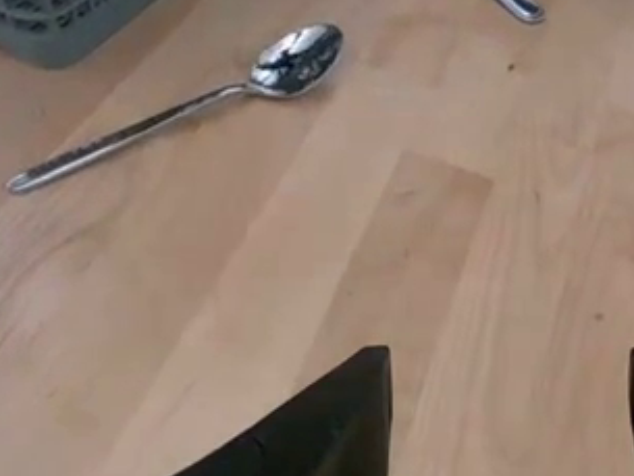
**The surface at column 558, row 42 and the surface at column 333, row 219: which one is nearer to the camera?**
Closer: the surface at column 333, row 219

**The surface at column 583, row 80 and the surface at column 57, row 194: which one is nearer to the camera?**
Closer: the surface at column 57, row 194

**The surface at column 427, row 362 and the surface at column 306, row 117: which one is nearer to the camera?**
Closer: the surface at column 427, row 362

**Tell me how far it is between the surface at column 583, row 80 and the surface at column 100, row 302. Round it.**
Just about 12 inches.

